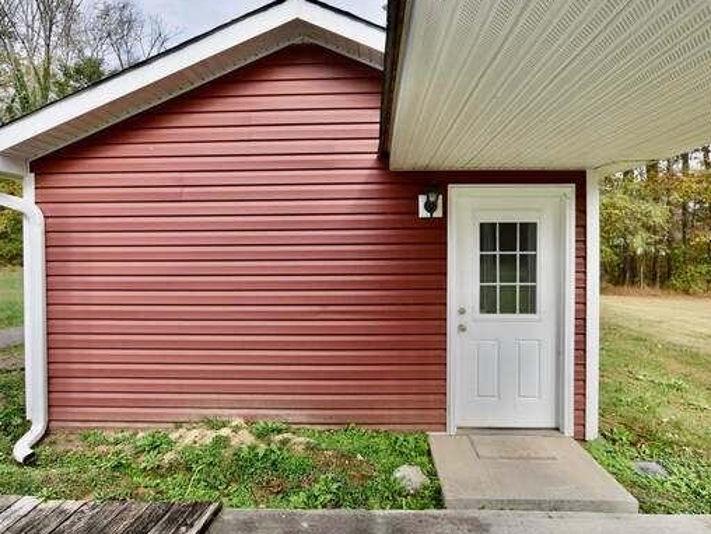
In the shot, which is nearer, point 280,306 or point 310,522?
point 310,522

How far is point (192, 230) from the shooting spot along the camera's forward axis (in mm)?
3550

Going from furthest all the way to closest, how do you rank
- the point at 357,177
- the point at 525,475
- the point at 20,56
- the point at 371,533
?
the point at 20,56
the point at 357,177
the point at 525,475
the point at 371,533

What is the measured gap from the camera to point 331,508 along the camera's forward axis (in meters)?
2.66

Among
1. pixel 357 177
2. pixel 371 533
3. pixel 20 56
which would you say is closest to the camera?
pixel 371 533

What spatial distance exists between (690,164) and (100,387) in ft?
51.0

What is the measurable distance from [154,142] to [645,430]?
4.83 metres

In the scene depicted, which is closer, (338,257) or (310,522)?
(310,522)

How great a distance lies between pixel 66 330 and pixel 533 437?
3.90m

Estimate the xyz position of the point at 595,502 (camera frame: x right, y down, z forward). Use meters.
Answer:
(1.40, 1.37, 2.59)

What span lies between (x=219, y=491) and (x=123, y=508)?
0.57m

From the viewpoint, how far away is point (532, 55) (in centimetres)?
154

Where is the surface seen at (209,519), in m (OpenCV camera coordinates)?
(-0.82, 1.40, 2.43)

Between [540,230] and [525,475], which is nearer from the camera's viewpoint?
[525,475]

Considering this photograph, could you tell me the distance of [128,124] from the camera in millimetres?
3500

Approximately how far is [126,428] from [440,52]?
145 inches

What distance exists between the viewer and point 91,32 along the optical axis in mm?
9745

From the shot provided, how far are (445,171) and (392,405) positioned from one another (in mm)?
1955

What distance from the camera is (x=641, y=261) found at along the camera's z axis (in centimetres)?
1314

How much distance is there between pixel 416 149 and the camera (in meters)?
2.85

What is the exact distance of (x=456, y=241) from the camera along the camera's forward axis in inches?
140

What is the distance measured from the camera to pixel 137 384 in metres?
3.60

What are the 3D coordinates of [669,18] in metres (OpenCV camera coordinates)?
(0.93, -0.74, 1.28)
